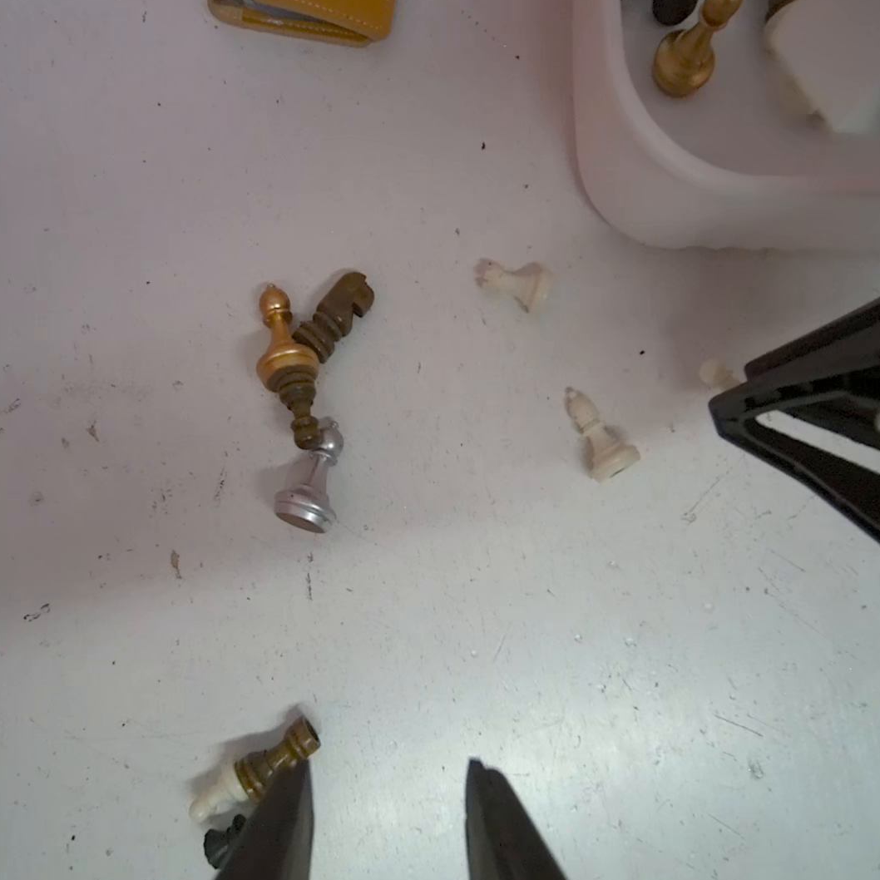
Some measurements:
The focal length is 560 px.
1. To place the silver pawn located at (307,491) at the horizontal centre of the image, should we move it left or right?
right
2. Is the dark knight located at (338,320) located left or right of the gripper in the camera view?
left
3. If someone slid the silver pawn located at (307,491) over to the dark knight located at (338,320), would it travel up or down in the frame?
up
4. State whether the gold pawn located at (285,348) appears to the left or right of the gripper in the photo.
left
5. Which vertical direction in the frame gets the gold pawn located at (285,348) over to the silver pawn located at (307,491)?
down
